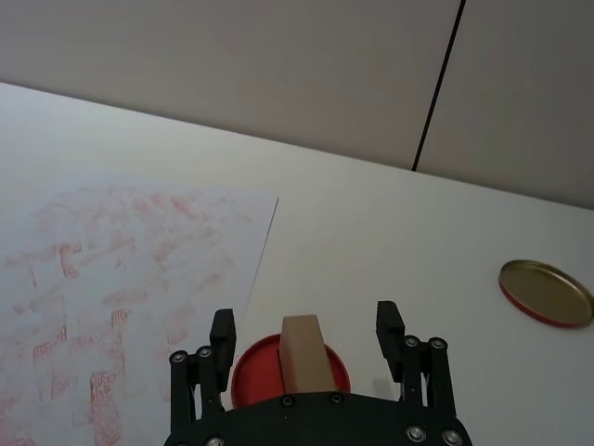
How far is the point at <187, 113> from where the picture was taken? About 49.4 cm
Quick one: the gold-coloured round lid at pixel <547, 293> or the point at <416, 121>, which is farther out from the camera? The point at <416, 121>
What is the true 3D distance from the gold-coloured round lid at pixel <547, 293> to the point at <321, 157>? About 25.9 cm
whats closer to the camera the point at <259, 325> or the point at <383, 51> The point at <259, 325>
closer one? the point at <321, 157> / the point at <343, 347> The point at <343, 347>
From where this photo was taken, how far away is the point at <264, 394>? About 18.9 cm
If I drew a straight line from the point at <259, 325> to the point at <383, 51>, how long would it be? About 32.8 cm
How far apart are the point at <187, 113> and the point at <343, 347> in real space, point to point? About 39.3 cm
